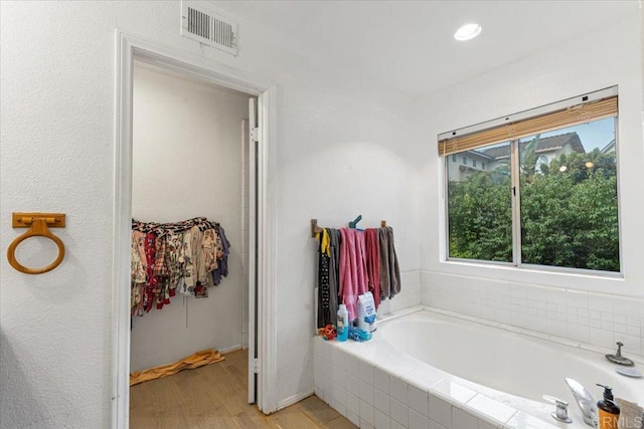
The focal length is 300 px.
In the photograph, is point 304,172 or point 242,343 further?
point 242,343

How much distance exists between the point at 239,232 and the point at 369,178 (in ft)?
4.70

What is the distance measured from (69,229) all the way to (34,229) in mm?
114

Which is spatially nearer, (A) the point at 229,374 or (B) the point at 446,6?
(B) the point at 446,6

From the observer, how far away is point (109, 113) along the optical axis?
1419mm

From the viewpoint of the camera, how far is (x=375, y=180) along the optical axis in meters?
2.65

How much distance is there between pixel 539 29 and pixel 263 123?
1.91 meters

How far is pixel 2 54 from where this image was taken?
4.00ft

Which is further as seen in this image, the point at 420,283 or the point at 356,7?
the point at 420,283

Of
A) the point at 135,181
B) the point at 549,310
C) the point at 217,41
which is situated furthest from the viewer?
the point at 135,181

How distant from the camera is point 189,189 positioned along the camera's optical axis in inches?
110

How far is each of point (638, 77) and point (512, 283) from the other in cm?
152

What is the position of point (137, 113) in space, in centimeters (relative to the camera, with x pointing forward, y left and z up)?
(257, 159, 87)

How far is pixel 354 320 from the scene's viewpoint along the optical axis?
2217 millimetres

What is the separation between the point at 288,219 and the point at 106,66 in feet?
4.14

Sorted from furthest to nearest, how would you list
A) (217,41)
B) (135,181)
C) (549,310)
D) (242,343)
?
(242,343), (135,181), (549,310), (217,41)

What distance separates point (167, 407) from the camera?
2.04 meters

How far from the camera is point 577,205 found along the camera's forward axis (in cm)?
212

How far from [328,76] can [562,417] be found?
2406 millimetres

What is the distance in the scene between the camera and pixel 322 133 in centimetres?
227

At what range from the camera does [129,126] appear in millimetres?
1475

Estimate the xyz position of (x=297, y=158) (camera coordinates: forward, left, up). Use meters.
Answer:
(2.12, 0.17, 0.40)

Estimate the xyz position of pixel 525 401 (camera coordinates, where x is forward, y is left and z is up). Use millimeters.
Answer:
(1417, -965, -886)
